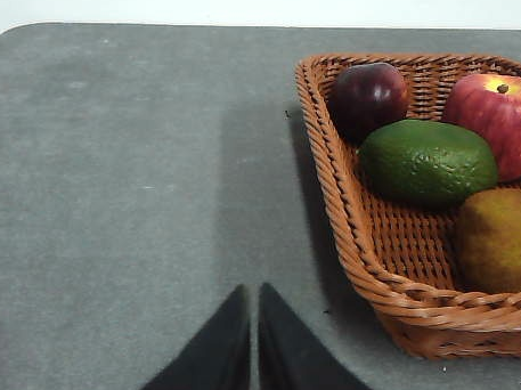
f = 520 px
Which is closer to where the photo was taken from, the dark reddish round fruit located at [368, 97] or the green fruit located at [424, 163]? green fruit
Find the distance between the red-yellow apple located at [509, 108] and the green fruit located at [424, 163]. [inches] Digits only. 2.8
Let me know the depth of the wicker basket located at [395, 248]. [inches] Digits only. 12.2
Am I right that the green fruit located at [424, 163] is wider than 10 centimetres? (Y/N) N.
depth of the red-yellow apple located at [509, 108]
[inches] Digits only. 13.2
